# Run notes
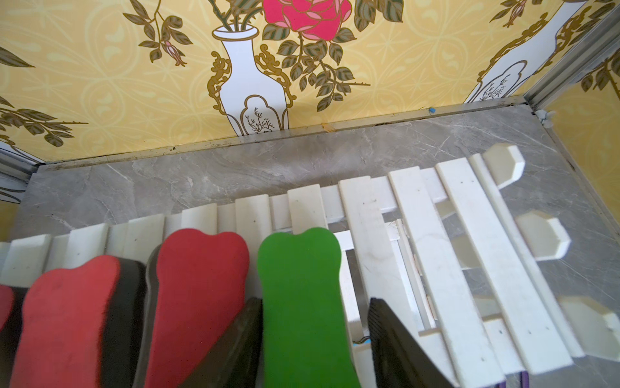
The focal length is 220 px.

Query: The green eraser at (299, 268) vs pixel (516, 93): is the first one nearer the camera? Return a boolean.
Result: true
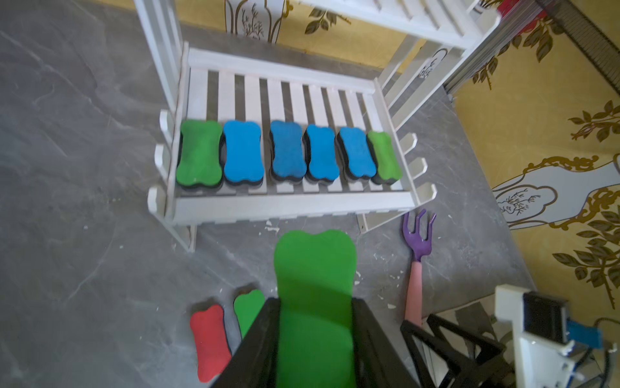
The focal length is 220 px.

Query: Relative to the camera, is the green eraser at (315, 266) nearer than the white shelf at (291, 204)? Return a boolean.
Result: true
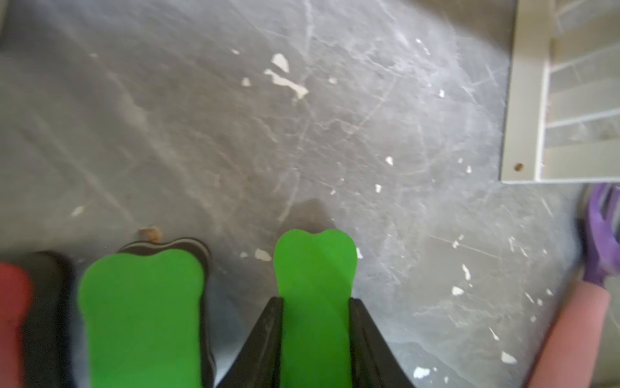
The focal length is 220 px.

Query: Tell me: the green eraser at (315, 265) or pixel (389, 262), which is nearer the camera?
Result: the green eraser at (315, 265)
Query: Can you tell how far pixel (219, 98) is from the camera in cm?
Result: 10.8 cm
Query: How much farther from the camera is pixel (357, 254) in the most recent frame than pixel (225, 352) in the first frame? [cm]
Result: 6.1 cm
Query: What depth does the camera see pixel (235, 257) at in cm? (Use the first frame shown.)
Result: 9.9 cm
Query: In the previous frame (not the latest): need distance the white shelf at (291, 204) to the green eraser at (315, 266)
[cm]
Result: 13.7 cm
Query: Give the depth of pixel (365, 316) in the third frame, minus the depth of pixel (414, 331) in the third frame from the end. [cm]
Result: -2.2 cm
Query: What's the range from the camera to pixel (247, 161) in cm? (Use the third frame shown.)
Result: 11.1 cm
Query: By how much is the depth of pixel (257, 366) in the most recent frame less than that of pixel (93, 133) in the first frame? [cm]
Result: 37.5 cm
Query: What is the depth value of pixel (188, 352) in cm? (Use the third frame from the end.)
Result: 8.3 cm
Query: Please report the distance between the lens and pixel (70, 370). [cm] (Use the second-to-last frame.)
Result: 23.1 cm
